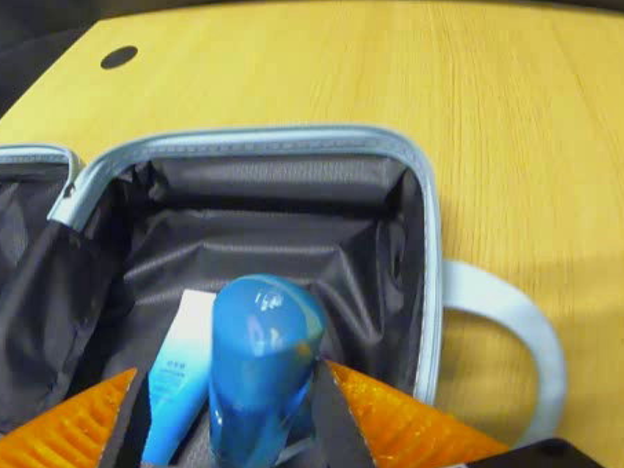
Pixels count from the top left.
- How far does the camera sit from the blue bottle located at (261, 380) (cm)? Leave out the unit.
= 12.6
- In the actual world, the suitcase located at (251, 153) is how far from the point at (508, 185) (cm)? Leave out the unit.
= 20.2
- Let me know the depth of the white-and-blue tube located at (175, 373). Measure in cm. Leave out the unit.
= 24.8
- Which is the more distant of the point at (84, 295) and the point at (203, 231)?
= point at (203, 231)
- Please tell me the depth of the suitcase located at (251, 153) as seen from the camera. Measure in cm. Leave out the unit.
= 27.3
